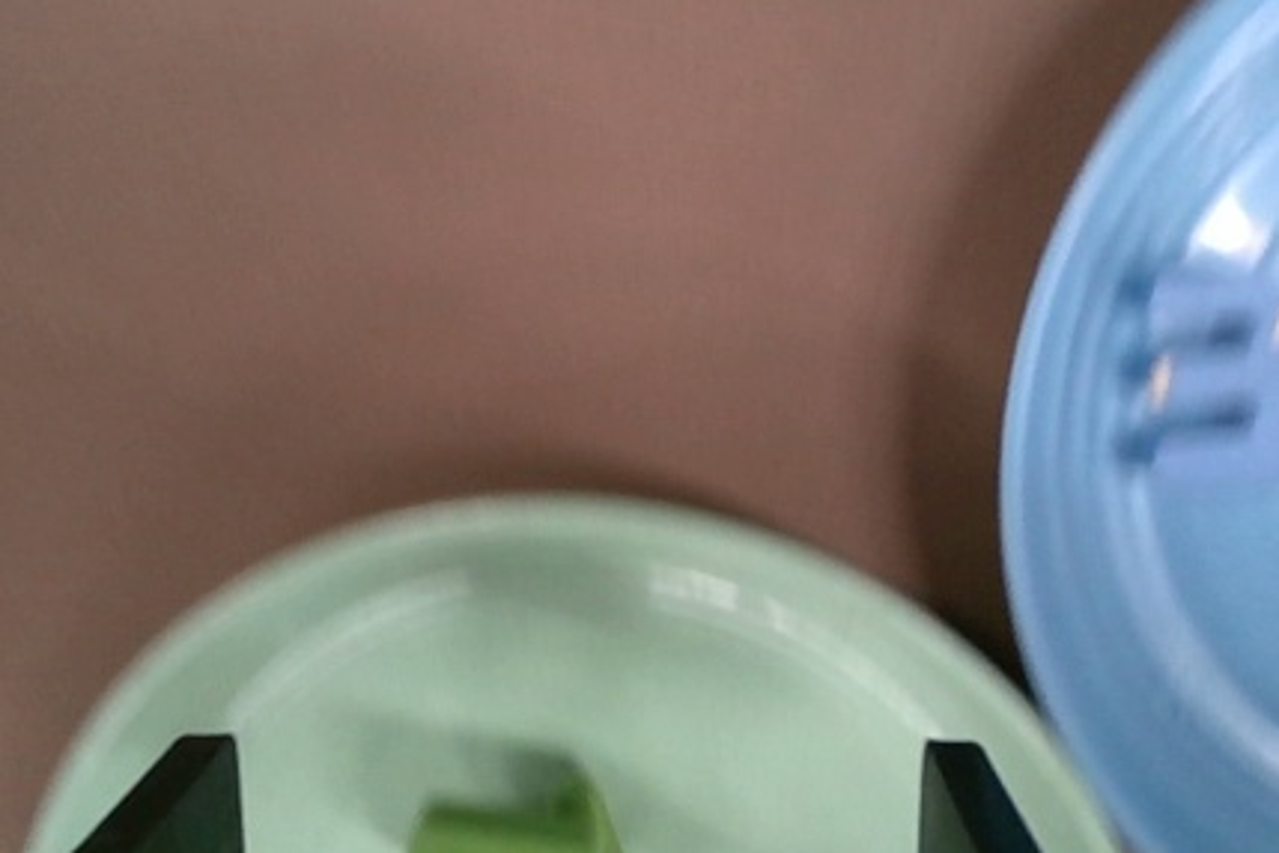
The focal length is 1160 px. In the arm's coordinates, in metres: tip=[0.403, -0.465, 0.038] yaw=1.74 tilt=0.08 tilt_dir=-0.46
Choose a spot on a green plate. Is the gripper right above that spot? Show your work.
Green plate: at (746, 696)
Going straight down, the gripper lands at: (608, 673)
Offset right in the image ~ 0.025 m
Offset up in the image ~ -0.004 m
Image right, in the arm's axes = (cos(yaw), sin(yaw)) = (cos(1.74), sin(1.74)) = (-0.168, 0.986)
Image up, in the arm's axes = (-sin(yaw), cos(yaw)) = (-0.986, -0.168)
Move = offset right * image right + offset up * image up = 0.025 * (-0.168, 0.986) + (-0.004) * (-0.986, -0.168) = (0.000, 0.025) m
Goal = tip + move = (0.403, -0.465) + (0.000, 0.025) = (0.403, -0.440) m
Length of the move = sqrt(0.000**2 + 0.025**2) = 0.025 m
Lined up (within 0.02 m)? 0.025 >= 0.02, so no
